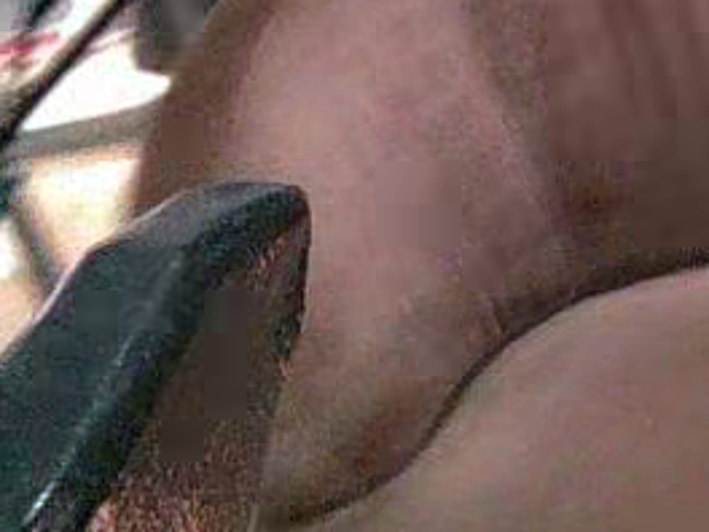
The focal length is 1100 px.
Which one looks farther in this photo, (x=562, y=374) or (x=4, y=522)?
(x=562, y=374)

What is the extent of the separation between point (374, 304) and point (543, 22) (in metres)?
0.26

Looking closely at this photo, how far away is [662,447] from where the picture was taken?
0.70 meters

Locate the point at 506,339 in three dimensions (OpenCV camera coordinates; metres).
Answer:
(0.119, 0.058, 0.868)

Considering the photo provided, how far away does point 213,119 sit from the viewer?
75.6cm

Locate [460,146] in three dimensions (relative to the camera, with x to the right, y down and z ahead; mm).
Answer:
(79, -90, 825)

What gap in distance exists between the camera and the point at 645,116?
32.70 inches

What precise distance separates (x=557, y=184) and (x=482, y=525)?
0.911 ft

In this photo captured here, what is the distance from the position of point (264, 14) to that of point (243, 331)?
2.432 ft

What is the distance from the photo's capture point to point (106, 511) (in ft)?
0.22

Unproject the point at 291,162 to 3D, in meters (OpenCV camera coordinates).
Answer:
(-0.041, -0.070, 0.754)

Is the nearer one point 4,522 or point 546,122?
point 4,522

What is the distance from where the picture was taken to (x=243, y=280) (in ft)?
0.28

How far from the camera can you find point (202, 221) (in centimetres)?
8.9

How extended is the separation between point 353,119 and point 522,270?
0.19 meters

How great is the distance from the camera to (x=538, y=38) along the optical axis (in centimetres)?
82.9

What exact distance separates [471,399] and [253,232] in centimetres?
75.4

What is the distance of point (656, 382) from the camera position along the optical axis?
29.75 inches

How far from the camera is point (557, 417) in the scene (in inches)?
30.11

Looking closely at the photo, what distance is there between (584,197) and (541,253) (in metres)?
0.06

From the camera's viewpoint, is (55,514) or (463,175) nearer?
(55,514)
